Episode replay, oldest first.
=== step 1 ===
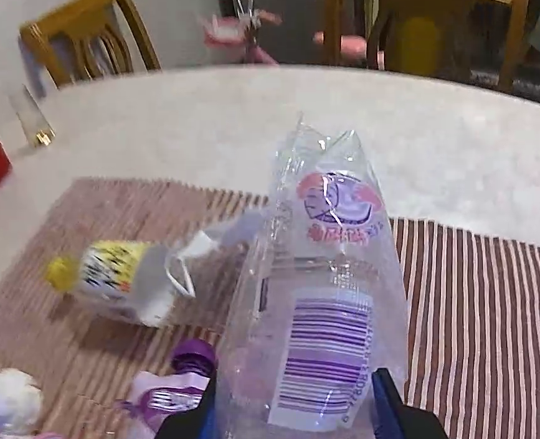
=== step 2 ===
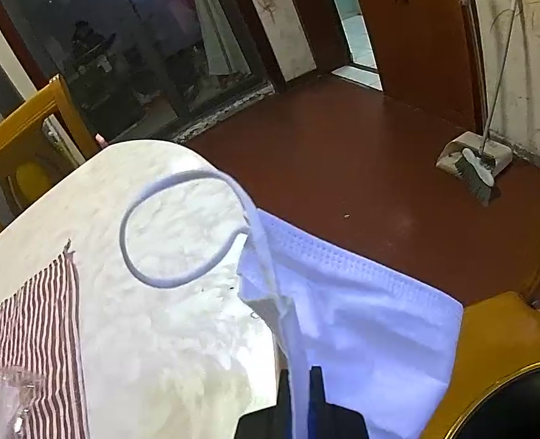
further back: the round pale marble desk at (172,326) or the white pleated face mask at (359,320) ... the round pale marble desk
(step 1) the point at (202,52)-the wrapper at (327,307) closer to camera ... the wrapper at (327,307)
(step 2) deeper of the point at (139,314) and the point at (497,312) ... the point at (497,312)
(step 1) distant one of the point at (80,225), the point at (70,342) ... the point at (80,225)
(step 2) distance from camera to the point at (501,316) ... 52.2 centimetres
